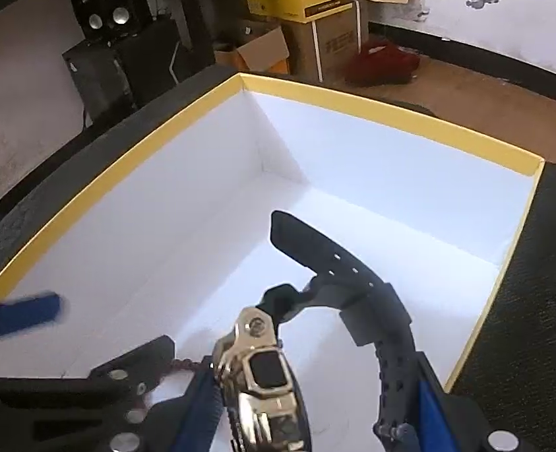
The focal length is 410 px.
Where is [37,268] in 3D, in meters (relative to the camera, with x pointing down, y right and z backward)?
(0.024, -0.159, -0.231)

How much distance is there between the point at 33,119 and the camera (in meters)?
1.13

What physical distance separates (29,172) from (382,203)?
1.31 meters

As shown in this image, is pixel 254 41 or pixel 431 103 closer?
pixel 254 41

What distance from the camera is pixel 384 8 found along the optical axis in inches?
58.01

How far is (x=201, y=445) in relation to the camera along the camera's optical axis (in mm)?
88

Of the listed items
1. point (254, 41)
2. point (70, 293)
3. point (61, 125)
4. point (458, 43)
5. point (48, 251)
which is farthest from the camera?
point (458, 43)

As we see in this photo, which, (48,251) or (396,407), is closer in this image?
(396,407)

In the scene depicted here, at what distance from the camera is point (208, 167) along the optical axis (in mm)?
326

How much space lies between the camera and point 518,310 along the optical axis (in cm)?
24.7

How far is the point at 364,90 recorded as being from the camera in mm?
1358

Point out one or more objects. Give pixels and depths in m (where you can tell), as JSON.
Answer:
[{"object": "black strap", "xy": [397, 373], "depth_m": 0.097}, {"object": "bracelet", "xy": [185, 364]}]

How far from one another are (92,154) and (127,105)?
63.2 centimetres

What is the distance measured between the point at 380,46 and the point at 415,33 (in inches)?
8.33

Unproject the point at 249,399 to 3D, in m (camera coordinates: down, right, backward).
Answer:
(0.038, -0.007, -0.083)

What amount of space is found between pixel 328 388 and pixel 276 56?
1.14 meters

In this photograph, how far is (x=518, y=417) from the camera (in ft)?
0.64

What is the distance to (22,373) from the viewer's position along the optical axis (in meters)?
0.24
